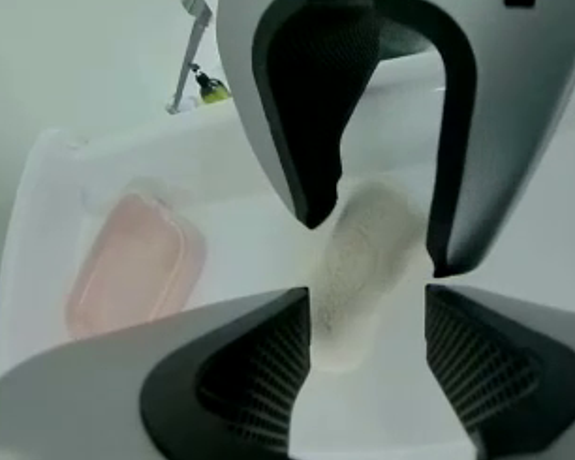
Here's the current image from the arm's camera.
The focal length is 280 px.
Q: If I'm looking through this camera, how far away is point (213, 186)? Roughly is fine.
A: Depth: 18cm.
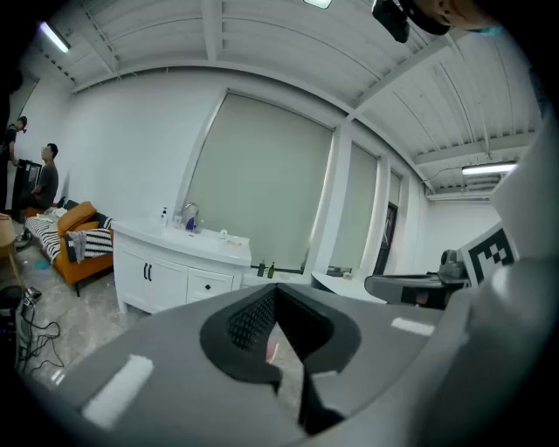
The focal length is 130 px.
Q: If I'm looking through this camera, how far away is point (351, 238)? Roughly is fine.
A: Depth: 174cm.
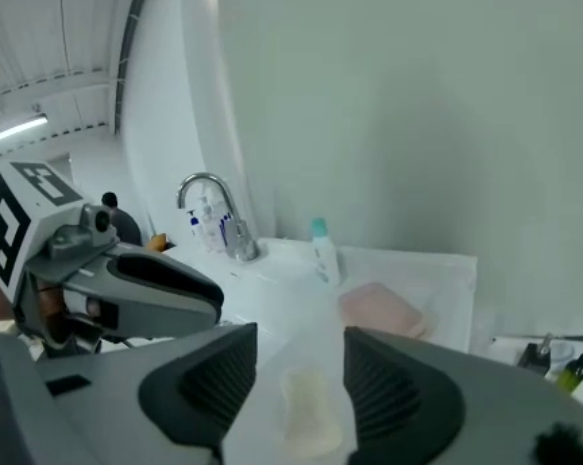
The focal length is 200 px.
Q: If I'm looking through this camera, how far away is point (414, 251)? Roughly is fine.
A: Depth: 48cm.
